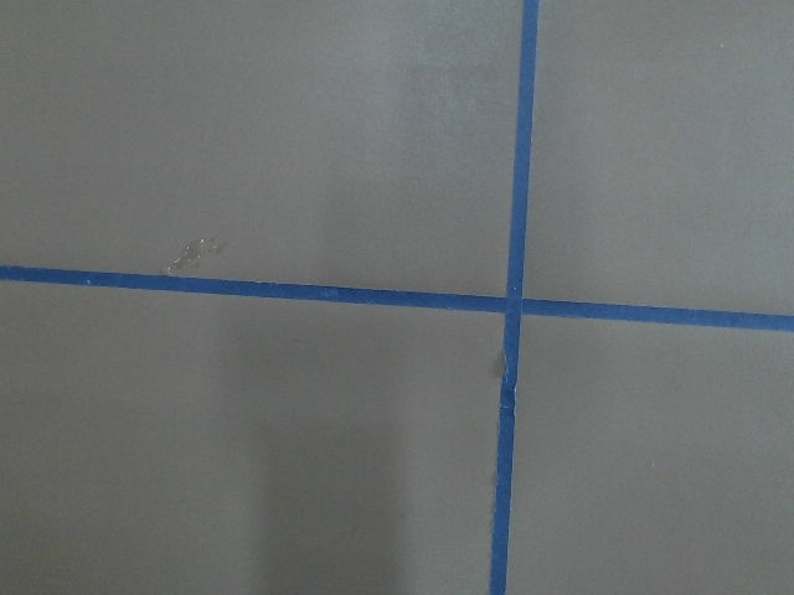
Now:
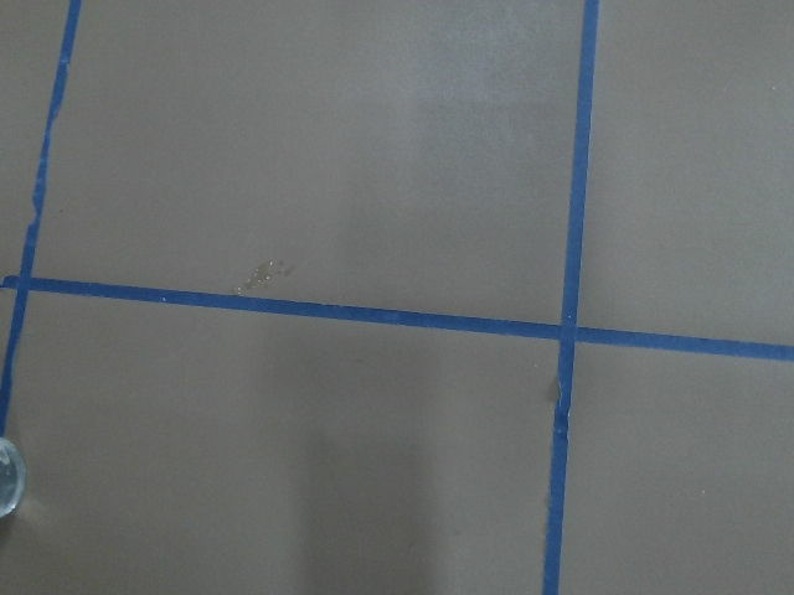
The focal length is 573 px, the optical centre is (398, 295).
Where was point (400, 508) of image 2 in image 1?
[343, 493]
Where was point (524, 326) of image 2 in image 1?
[468, 300]
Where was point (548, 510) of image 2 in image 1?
[496, 488]
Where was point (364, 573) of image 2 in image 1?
[307, 561]
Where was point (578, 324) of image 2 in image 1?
[524, 295]
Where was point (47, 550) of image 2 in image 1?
out of view
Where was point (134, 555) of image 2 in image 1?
[65, 552]
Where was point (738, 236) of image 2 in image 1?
[686, 200]
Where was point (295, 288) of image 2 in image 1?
[228, 266]
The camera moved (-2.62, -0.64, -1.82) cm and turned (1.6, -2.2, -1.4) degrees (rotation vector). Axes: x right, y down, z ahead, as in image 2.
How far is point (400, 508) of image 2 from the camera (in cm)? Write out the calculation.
Same point in image 1: (343, 493)
Lens distortion: small
With the camera's turn undone = (343, 493) rotated by (-1.6, 2.2, 1.4) degrees = (360, 509)
Shift in x = 360 - 400 = -40 px
Pixels from centre = 360 - 398 = -38 px
Depth = (focal length · move right - pixels from centre · move ahead) / shift = (573 · (-2.62) - (-38) · (-1.82)) / (-40) = (-1501.26 - 69.16) / (-40) = -1570.42 / (-40) = 39.3 cm
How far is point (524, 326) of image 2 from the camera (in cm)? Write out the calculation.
Same point in image 1: (468, 300)
Lens distortion: small
With the camera's turn undone = (468, 300) rotated by (-1.6, 2.2, 1.4) degrees = (490, 318)
Shift in x = 490 - 524 = -34 px
Pixels from centre = 490 - 398 = 92 px
Depth = (focal length · move right - pixels from centre · move ahead) / shift = (573 · (-2.62) - 92 · (-1.82)) / (-34) = (-1501.26 - (-167.44)) / (-34) = -1333.82 / (-34) = 39.2 cm
